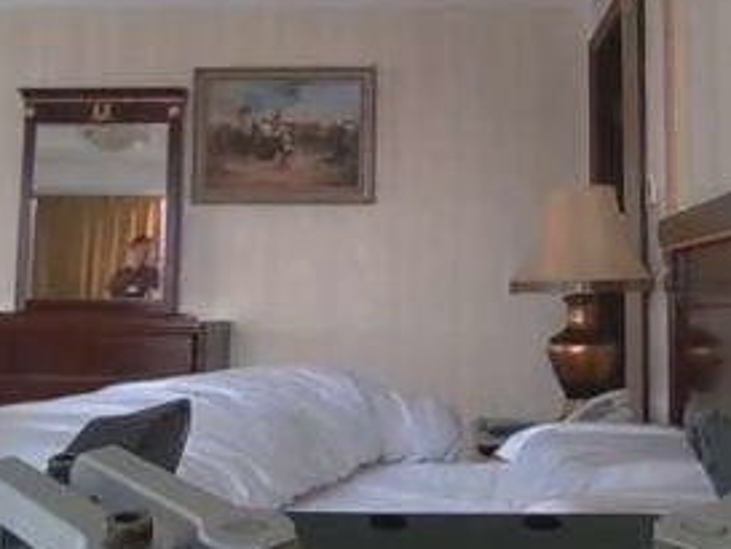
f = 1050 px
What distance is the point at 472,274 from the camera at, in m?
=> 4.357 meters
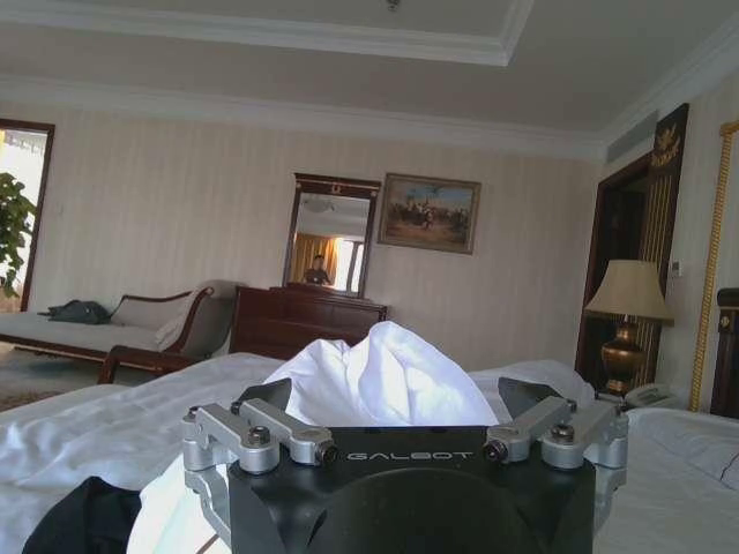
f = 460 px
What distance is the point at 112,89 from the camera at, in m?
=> 3.945 meters
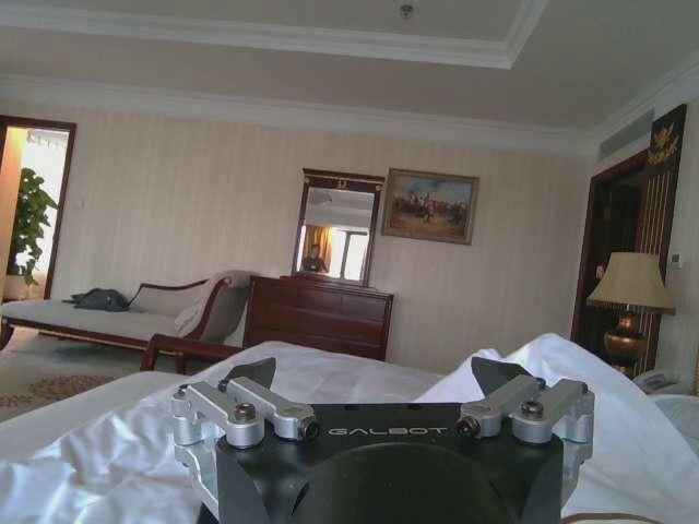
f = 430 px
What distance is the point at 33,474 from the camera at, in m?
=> 0.637 meters
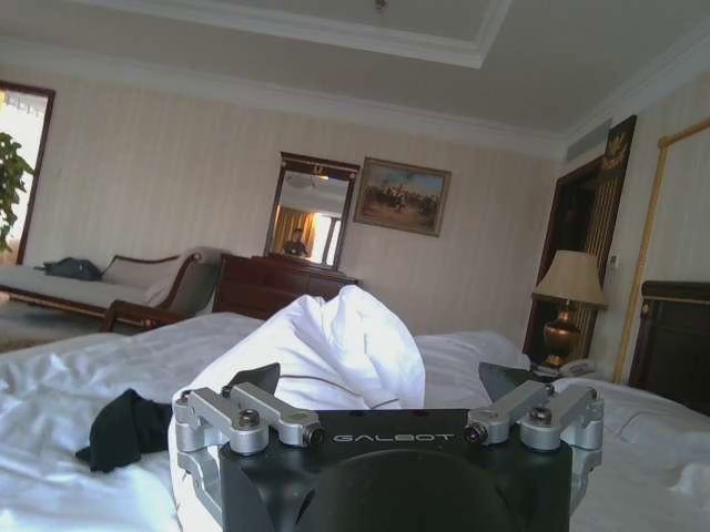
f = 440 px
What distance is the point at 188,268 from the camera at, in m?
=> 3.311 meters
